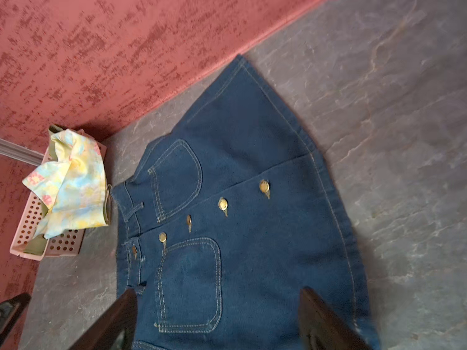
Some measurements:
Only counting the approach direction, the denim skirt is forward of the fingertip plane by 200 millimetres.
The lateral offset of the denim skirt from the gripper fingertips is 37 millimetres right.
